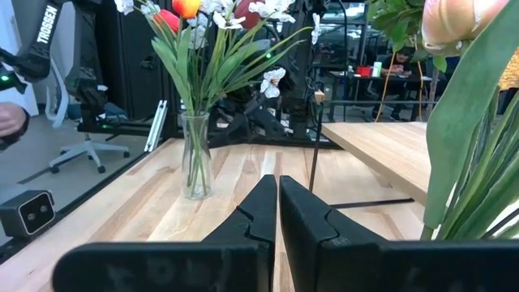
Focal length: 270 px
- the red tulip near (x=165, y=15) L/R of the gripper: left
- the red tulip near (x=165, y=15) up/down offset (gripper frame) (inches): 3.7 up
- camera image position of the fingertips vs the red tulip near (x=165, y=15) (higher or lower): lower
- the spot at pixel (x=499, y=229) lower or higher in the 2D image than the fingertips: lower
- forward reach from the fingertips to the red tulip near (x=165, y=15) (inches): 11.9
